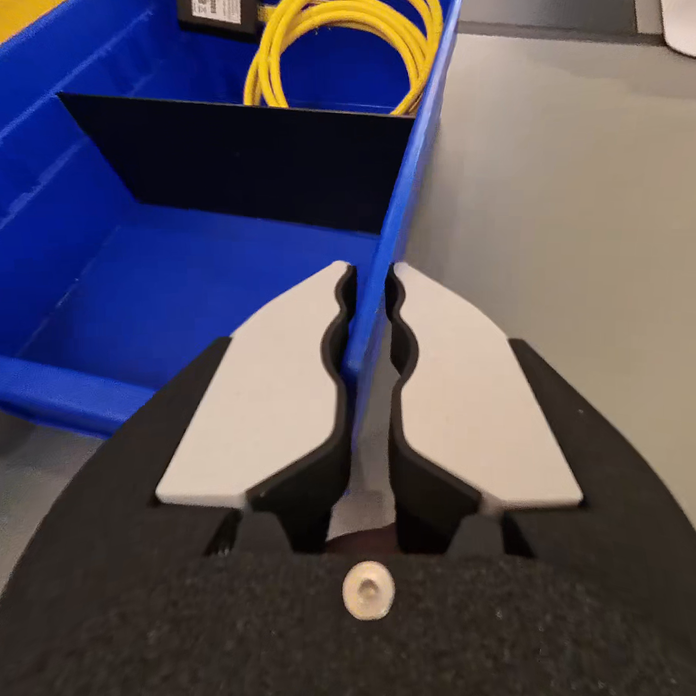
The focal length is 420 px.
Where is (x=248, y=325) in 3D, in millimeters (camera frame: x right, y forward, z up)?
(-23, 99, 6)

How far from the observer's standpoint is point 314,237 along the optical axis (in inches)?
9.72

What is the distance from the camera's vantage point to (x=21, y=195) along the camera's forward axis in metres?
0.217

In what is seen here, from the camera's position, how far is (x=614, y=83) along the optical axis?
0.296 meters

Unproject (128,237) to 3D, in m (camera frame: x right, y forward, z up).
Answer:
(-0.136, 0.265, 0.071)

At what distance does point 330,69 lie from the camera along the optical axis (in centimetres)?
29.0

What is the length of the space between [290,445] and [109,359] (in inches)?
7.35

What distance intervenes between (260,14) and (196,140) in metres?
0.110

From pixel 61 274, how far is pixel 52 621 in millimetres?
238

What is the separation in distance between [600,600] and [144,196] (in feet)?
0.999

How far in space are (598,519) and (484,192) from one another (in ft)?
0.781

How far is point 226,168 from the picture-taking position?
9.02 inches

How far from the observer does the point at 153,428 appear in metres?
0.077

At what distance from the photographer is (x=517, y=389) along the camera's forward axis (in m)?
0.081

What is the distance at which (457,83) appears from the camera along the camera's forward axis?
0.319m

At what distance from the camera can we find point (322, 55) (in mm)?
284

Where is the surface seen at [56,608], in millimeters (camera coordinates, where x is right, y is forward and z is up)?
(-35, 57, -31)
